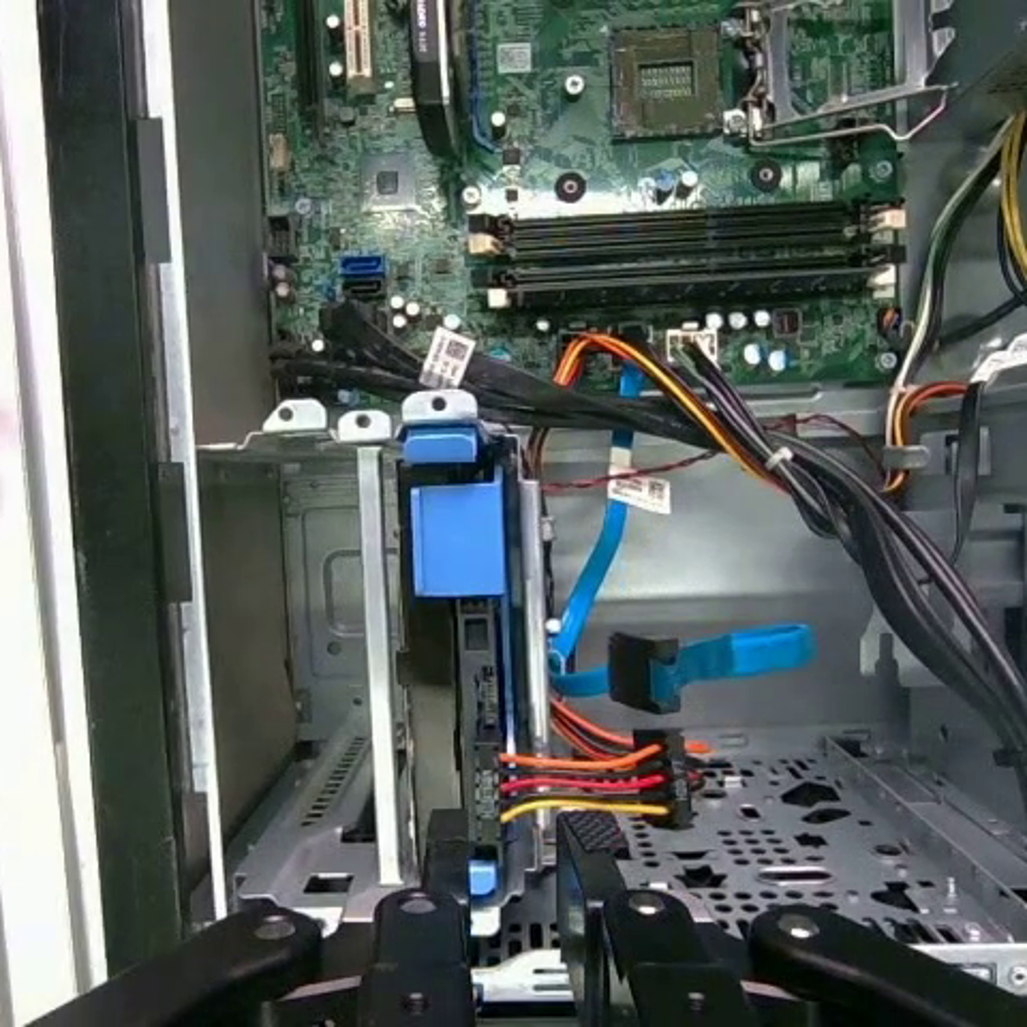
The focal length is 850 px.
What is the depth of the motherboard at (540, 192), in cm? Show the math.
True span ≈ 24.6 cm
Opposite edges: (266, 192), (899, 192)
Span in the image = 899 - 266 = 633 px
Distance from the camera = focal length × true span / span in the image = 850 × 24.6 / 633 = 33.0 cm
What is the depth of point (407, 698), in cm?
20.8
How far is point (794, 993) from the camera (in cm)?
10.7
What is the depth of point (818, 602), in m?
0.350
